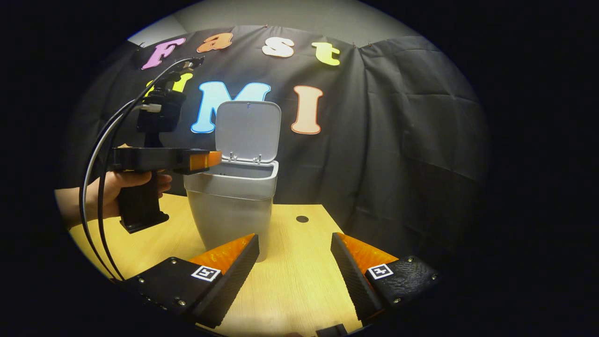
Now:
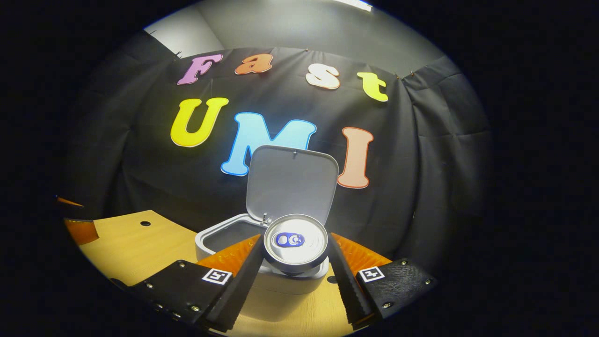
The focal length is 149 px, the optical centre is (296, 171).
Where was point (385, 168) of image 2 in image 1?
[335, 118]
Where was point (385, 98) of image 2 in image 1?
[337, 63]
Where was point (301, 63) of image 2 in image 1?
[259, 38]
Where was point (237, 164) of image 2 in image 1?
[205, 124]
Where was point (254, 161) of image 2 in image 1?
[218, 116]
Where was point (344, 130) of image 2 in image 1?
[296, 88]
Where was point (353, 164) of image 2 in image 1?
[304, 114]
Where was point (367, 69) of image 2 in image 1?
[323, 40]
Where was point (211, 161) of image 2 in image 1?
[182, 125]
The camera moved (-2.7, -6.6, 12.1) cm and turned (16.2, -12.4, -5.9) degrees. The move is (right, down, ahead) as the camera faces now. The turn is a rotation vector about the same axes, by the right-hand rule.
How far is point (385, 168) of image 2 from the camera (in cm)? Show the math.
Match in image 1: (335, 118)
Lens distortion: too large to triangulate
Depth by eye ≈ 60.2 cm
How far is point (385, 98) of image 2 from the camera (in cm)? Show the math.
Match in image 1: (337, 63)
Lens distortion: too large to triangulate
Depth by eye ≈ 63.9 cm
